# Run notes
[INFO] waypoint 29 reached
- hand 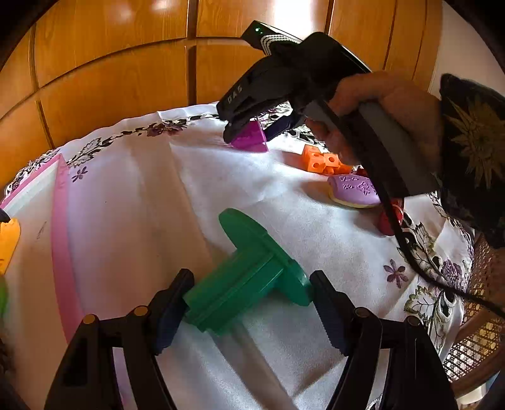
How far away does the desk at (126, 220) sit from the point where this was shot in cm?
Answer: 14.2 cm
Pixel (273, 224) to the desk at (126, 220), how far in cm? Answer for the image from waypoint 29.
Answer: 12.7 cm
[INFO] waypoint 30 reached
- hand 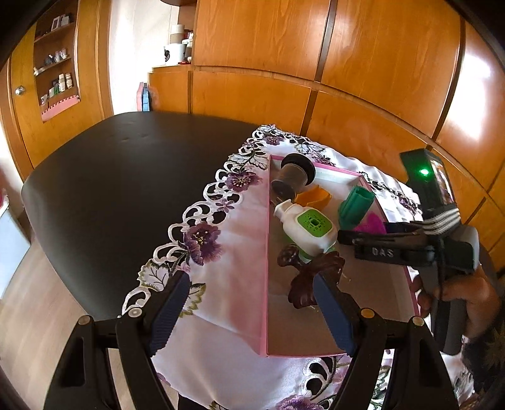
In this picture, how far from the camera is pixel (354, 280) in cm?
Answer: 20.4 cm
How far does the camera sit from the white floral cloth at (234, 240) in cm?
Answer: 23.1 cm
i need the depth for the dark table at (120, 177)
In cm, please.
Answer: 29.9 cm
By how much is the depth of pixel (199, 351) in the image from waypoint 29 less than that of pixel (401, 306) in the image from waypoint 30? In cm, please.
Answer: 8.5 cm
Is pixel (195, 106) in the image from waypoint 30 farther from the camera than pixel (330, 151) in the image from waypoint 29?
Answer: yes
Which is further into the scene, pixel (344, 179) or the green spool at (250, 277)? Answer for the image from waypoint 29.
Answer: pixel (344, 179)
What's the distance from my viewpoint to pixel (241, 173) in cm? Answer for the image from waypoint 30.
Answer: 32.7 cm
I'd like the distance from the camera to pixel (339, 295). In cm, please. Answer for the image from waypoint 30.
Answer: 8.4 cm
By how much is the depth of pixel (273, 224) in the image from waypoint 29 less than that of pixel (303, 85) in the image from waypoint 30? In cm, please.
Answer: 25.2 cm
